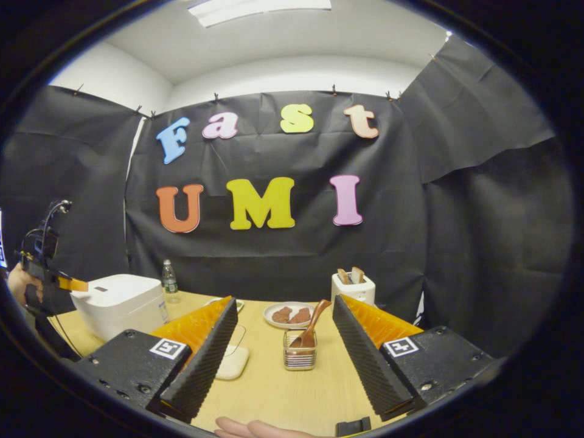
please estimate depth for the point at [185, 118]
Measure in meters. 1.055
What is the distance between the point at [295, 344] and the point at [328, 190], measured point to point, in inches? 33.0
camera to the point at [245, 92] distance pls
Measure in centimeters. 119.5
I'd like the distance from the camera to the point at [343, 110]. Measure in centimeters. 104.1
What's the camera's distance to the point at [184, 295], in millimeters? 817
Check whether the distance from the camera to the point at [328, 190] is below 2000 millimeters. yes
